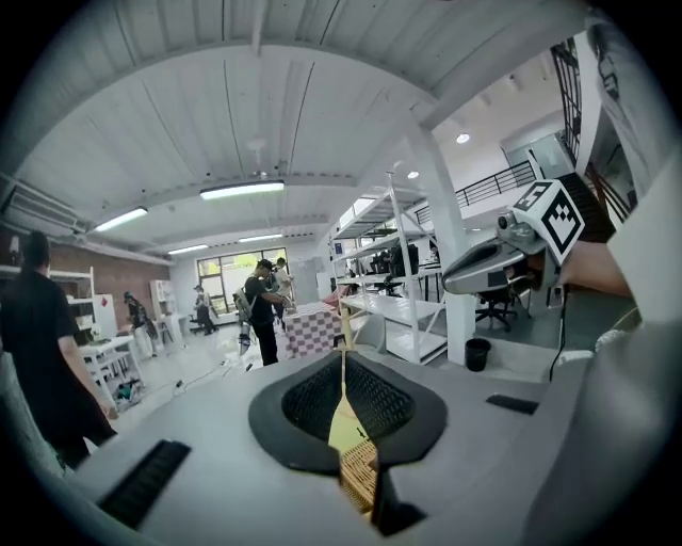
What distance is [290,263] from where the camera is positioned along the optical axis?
17.648ft

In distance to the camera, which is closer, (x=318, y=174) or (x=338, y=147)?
(x=338, y=147)

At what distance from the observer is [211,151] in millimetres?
1380

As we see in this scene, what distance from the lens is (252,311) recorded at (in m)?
1.73

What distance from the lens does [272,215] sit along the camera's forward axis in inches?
147.76

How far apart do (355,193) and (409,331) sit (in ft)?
8.79

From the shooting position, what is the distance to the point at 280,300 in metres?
1.83

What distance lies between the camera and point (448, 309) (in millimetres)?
1478

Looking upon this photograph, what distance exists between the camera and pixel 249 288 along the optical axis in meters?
1.73

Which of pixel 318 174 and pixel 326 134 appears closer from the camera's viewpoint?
pixel 326 134

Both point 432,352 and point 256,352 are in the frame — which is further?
point 256,352

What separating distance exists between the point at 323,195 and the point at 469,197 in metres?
6.66

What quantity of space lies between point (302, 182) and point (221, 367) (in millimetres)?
3292

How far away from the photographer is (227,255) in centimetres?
465.5

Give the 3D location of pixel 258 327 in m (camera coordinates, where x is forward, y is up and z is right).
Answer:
(1.791, -0.698, -1.036)

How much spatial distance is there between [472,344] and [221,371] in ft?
10.85

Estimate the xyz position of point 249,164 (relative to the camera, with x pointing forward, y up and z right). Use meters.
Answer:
(1.863, 1.529, -1.324)
